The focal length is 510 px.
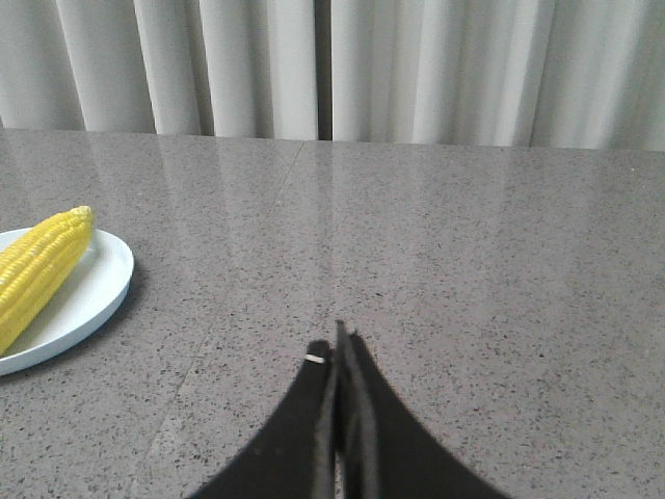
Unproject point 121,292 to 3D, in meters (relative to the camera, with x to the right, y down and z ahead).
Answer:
(-0.157, 0.042, 0.389)

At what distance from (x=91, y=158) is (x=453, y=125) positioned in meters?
0.497

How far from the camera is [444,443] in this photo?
29.2 cm

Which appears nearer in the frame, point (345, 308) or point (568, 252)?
point (345, 308)

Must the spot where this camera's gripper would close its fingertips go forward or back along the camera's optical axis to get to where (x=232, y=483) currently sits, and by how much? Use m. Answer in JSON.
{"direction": "back", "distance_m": 0.052}

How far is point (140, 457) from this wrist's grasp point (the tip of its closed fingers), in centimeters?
22.1

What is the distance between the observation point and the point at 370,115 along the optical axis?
74.1cm

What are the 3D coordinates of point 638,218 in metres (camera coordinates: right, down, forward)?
(0.313, -0.019, 0.522)

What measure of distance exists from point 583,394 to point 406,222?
9.51 inches

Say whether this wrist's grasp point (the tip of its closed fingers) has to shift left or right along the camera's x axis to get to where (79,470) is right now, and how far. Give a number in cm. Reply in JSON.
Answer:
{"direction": "left", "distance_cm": 13.9}

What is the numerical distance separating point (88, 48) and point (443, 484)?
80.7 centimetres

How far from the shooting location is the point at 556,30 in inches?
25.63

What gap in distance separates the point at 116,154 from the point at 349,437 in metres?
0.696

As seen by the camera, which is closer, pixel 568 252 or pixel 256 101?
pixel 568 252

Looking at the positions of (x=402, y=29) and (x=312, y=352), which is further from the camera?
(x=402, y=29)

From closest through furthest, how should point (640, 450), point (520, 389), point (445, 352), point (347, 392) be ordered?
point (347, 392), point (640, 450), point (520, 389), point (445, 352)

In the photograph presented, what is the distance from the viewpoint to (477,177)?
2.031 ft

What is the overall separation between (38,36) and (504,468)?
800 millimetres

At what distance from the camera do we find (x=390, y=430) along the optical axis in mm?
76

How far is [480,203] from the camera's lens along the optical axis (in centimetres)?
55.7

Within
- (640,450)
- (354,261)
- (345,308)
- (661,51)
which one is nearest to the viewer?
(640,450)

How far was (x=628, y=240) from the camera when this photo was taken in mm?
485

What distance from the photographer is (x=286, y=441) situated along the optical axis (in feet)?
0.244

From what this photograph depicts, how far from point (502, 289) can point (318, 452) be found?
37.7cm

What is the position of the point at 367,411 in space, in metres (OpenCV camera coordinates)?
(0.006, 0.028, 0.082)

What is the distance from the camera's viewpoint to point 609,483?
0.270 m

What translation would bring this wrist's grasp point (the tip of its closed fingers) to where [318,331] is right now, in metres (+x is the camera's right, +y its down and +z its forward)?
(-0.011, 0.037, 0.261)
